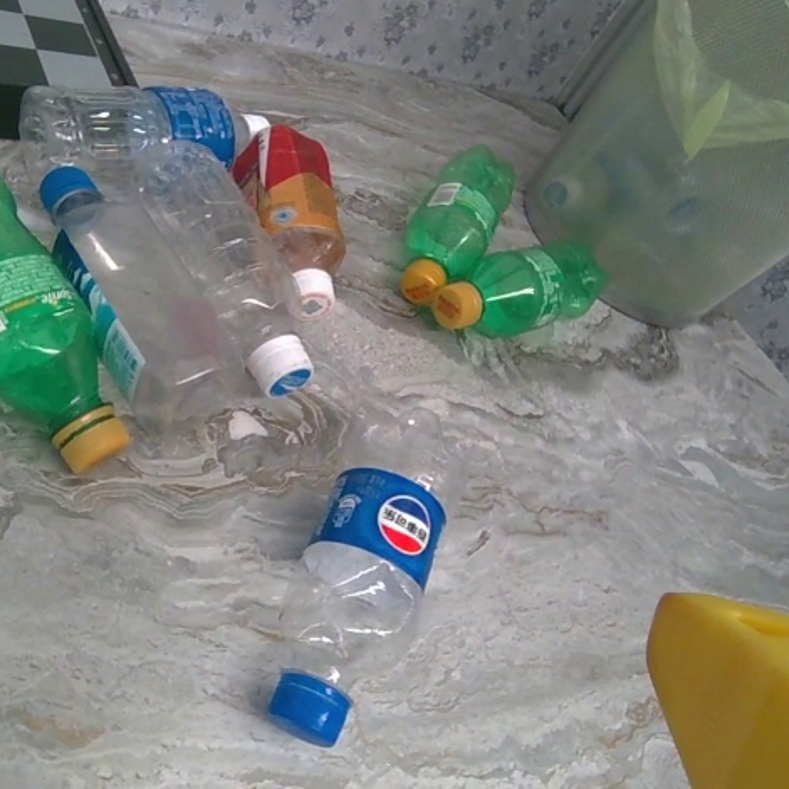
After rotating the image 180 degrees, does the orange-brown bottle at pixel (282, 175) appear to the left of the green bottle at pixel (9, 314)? yes
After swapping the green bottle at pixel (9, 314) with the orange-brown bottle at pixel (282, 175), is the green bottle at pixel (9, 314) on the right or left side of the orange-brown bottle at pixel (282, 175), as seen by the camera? right
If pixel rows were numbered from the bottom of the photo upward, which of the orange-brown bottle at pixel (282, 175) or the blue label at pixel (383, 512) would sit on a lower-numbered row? the blue label
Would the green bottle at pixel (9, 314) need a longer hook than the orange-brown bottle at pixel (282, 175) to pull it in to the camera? no
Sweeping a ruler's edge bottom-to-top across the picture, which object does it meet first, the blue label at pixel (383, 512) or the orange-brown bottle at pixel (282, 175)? the blue label
